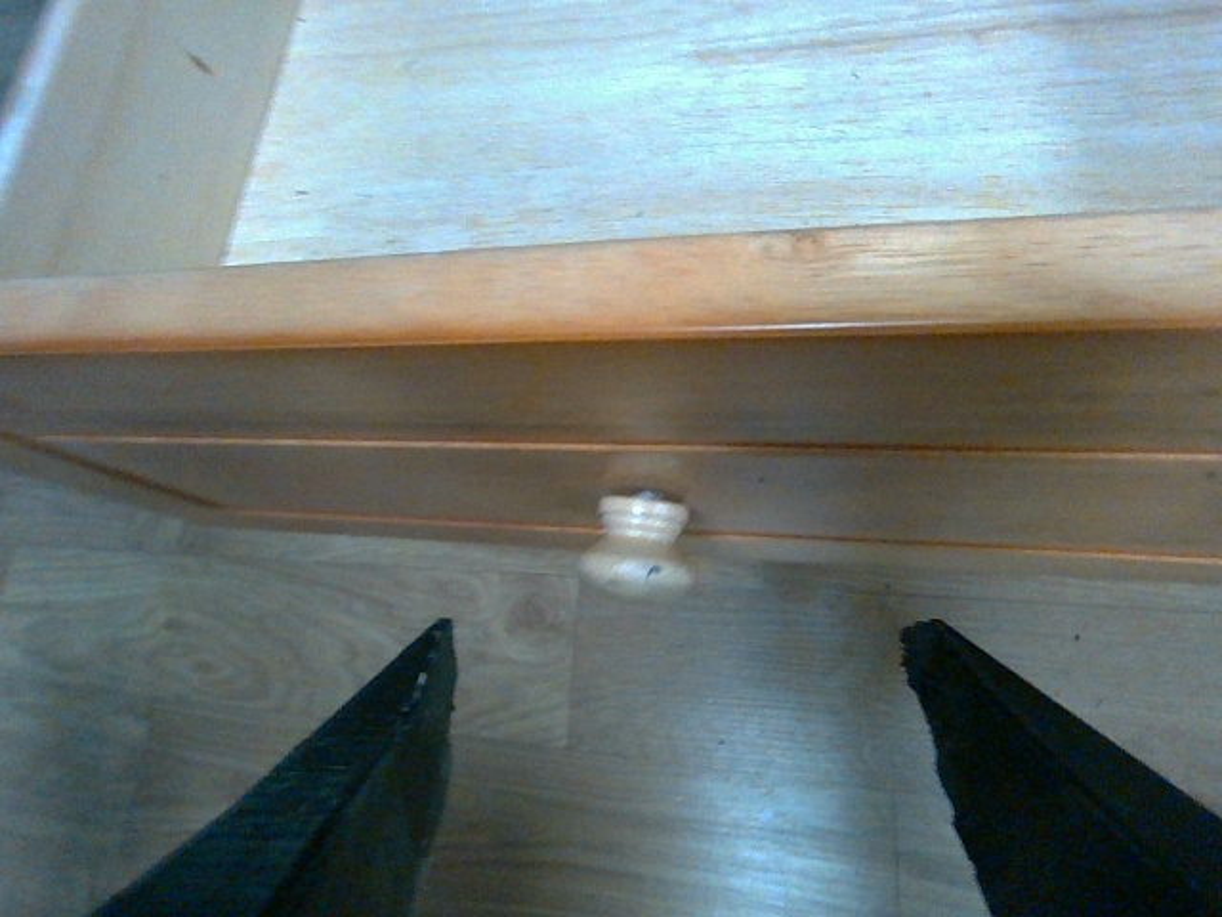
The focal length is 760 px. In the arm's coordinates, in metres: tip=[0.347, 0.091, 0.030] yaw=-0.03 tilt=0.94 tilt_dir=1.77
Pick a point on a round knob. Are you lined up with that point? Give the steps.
Round knob: at (634, 562)
Spot straight below the gripper: (812, 741)
Error right in the picture ~ -0.016 m
Error up in the picture ~ 0.022 m
Picture right, in the arm's axes = (cos(yaw), sin(yaw)) = (cos(-0.03), sin(-0.03)) = (1.000, -0.030)
Picture up, in the arm's axes = (-sin(yaw), cos(yaw)) = (0.030, 1.000)
Move = error right * picture right + error up * picture up = -0.016 * (1.000, -0.030) + 0.022 * (0.030, 1.000) = (-0.015, 0.022) m
Target = tip + move = (0.347, 0.091) + (-0.015, 0.022) = (0.332, 0.113) m
Distance to move = sqrt((-0.015)**2 + 0.022**2) = 0.027 m
Lined up (within 0.02 m)? 0.027 >= 0.02, so no
